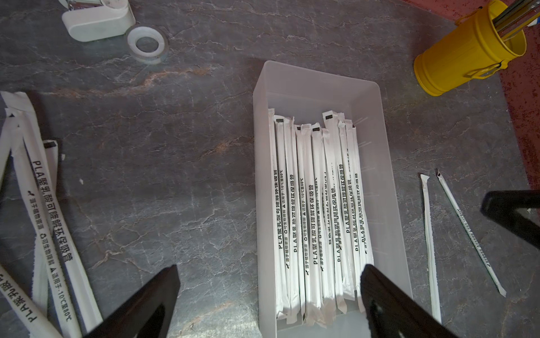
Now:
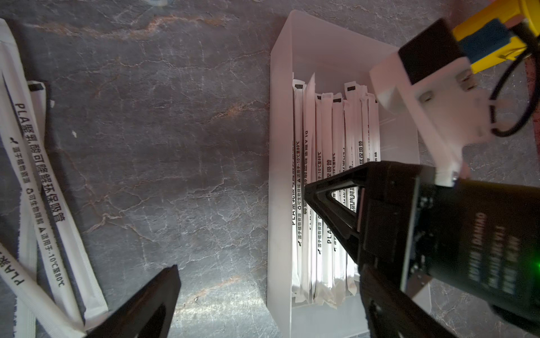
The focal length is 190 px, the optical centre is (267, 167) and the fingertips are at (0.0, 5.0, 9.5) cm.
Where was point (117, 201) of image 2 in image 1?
[118, 238]
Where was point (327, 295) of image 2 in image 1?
[317, 315]
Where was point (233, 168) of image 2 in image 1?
[223, 199]
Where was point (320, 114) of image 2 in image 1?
[300, 143]
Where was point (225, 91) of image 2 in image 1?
[213, 130]
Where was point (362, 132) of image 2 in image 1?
[341, 156]
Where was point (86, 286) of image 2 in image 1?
[91, 319]
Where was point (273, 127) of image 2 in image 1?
[257, 158]
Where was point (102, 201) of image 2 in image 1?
[105, 239]
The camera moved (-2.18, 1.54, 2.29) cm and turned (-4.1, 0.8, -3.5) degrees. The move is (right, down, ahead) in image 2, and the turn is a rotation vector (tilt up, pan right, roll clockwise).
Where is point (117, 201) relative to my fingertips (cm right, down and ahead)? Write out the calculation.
Match in image 1: (118, 238)
Lens distortion: small, but non-square pixels can throw off triangulation
Depth ≈ 17.1 cm
Right of the camera ≈ -13.6 cm
Down from the camera ≈ 2.8 cm
From the fingertips = (right, down, depth) - fingertips = (-13.6, 2.8, 17.1) - (0.0, 5.0, 9.5) = (-13.6, -2.2, 7.6) cm
Would the fingertips close on that exact spot? no
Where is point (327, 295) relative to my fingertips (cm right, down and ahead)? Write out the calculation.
Match in image 1: (317, 315)
Lens distortion: small
With the camera's turn undone = (317, 315) rotated by (4.1, -0.8, 3.5) degrees = (303, 296)
Shift in x = 303 - 327 = -24 px
Pixels from centre = 303 - 267 = 36 px
Depth = (focal length × move right - pixels from centre × move ahead) / shift = (190 × (-2.18) - 36 × 2.29) / (-24) = (-414.2 - 82.44) / (-24) = -496.64 / (-24) = 20.7 cm
Right of the camera ≈ 6.5 cm
Down from the camera ≈ 13.1 cm
From the fingertips = (right, down, depth) - fingertips = (6.5, 13.1, 20.7) - (0.0, 5.0, 9.5) = (6.5, 8.1, 11.2) cm
Would the fingertips close on that exact spot? no
